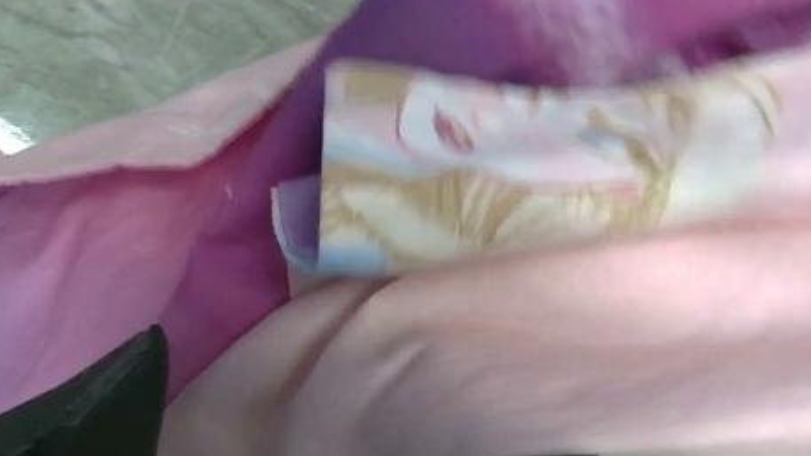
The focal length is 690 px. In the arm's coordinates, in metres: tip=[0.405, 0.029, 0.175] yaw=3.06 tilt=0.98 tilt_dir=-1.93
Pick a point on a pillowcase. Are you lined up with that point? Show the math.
Pillowcase: at (543, 334)
Where the gripper would land if it went straight down: (282, 350)
Error right in the image ≈ 0.028 m
Error up in the image ≈ 0.005 m
Image right, in the arm's axes = (cos(yaw), sin(yaw)) = (cos(3.06), sin(3.06)) = (-0.997, 0.082)
Image up, in the arm's axes = (-sin(yaw), cos(yaw)) = (-0.082, -0.997)
Move = error right * image right + error up * image up = 0.028 * (-0.997, 0.082) + 0.005 * (-0.082, -0.997) = (-0.028, -0.003) m
Target = tip + move = (0.405, 0.029) + (-0.028, -0.003) = (0.377, 0.026) m
Length of the move = sqrt((-0.028)^2 + (-0.003)^2) = 0.028 m
Lined up (within 0.02 m)? 0.028 >= 0.02, so no
